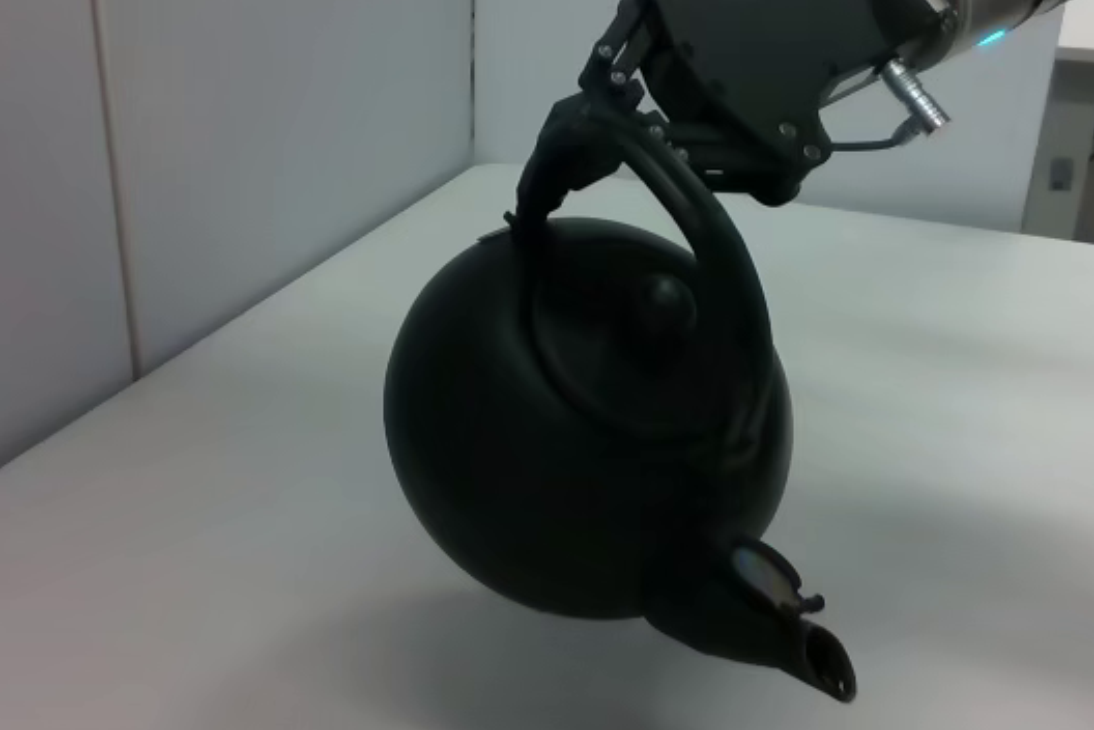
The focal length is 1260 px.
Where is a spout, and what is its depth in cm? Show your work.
Pixel: (732, 602)
Edge pixels: (742, 660), (779, 554)
Apparent size = √((779 − 742)² + (660 − 554)²) = 112 px
Physical size ≈ 3.1 cm
Distance from the camera = focal length × physical size / apparent size = 1260 × 3.1 / 112 = 34.9 cm
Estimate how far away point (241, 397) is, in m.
0.62
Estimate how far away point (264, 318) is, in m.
0.70
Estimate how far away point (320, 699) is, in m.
0.42
